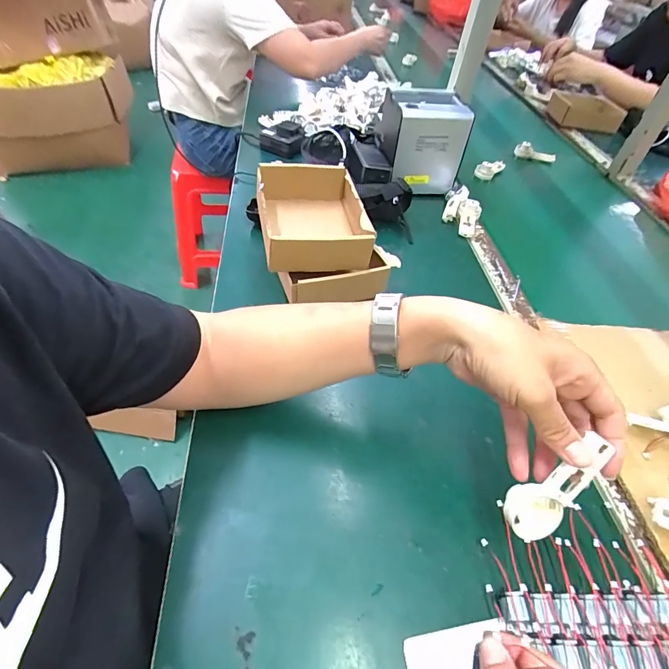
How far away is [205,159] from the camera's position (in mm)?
1201

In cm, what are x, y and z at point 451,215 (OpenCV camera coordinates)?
(20.6, -20.9, 68.9)

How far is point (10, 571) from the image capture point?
195 millimetres

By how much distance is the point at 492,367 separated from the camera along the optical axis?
0.885 ft

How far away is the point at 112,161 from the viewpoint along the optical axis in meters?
2.16

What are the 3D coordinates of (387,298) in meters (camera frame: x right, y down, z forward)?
(0.041, -0.028, 0.306)

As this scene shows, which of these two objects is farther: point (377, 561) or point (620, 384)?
point (620, 384)

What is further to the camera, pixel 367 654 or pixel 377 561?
pixel 377 561

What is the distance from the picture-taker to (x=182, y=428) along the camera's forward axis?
1.17 meters

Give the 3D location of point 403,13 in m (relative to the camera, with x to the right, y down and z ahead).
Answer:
(0.367, -1.704, 2.080)

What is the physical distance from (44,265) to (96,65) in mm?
2139

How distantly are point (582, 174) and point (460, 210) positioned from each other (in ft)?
1.69

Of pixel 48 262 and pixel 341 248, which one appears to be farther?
pixel 341 248

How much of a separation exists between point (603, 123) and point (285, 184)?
100.9 cm

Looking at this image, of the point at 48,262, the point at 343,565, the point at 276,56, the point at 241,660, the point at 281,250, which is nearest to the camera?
the point at 48,262

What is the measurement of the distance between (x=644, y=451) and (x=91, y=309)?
525 millimetres

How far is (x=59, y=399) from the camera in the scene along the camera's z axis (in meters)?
0.24

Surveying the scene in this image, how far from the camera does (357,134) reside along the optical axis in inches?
32.06

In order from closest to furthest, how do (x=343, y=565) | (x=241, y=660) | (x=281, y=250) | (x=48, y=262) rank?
(x=48, y=262)
(x=241, y=660)
(x=343, y=565)
(x=281, y=250)

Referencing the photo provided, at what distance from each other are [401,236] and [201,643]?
58.8 centimetres

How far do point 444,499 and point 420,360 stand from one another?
0.489 feet

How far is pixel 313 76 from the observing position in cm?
107.2

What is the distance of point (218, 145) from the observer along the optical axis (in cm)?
116.6
